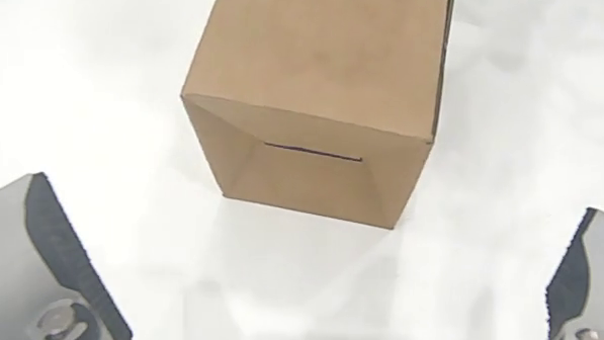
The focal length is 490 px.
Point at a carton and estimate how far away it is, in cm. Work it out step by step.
Position in the image: (312, 87)
Edge pixels: (203, 35), (441, 81)
Span in pixels = sqrt((441 - 203)^2 + (81 - 35)^2) = 242 px
Physical span ≈ 8.1 cm
Distance from the camera = focal length * physical span / span in pixels = 490 * 8.1 / 242 = 16.4 cm
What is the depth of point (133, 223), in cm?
21.6
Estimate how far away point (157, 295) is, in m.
0.20
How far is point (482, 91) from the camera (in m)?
0.26
